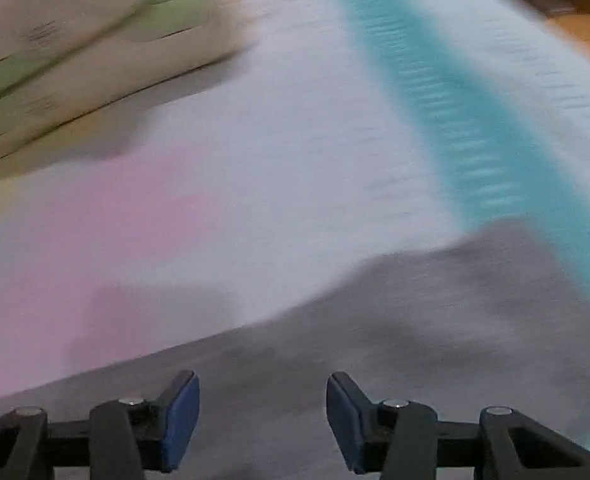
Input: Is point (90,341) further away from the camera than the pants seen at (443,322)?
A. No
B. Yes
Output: B
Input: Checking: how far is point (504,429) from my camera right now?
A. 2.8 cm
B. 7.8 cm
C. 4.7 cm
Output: B
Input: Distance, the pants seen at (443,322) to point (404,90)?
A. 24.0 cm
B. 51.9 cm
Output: A
